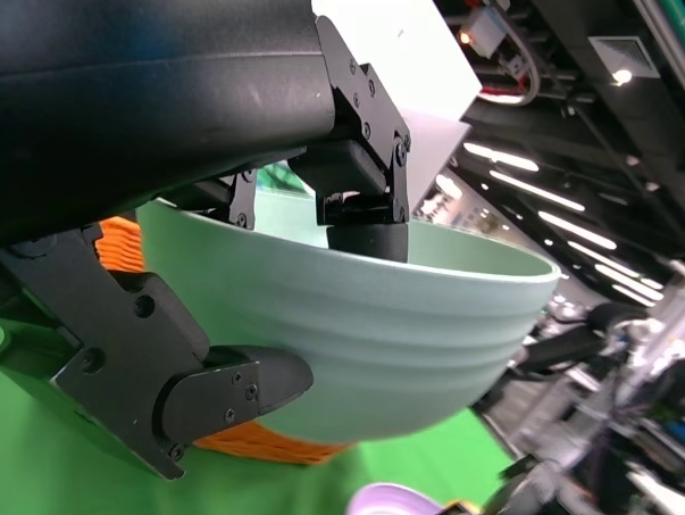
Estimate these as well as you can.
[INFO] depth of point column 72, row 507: 24.3 cm
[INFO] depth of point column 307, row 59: 7.5 cm
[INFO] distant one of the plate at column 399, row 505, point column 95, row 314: the plate at column 399, row 505
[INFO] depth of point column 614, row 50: 369.2 cm
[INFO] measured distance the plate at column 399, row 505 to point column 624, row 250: 679.7 cm
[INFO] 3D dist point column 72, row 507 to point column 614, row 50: 464.1 cm
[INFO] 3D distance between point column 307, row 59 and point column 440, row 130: 136.1 cm
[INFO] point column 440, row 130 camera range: 135.3 cm
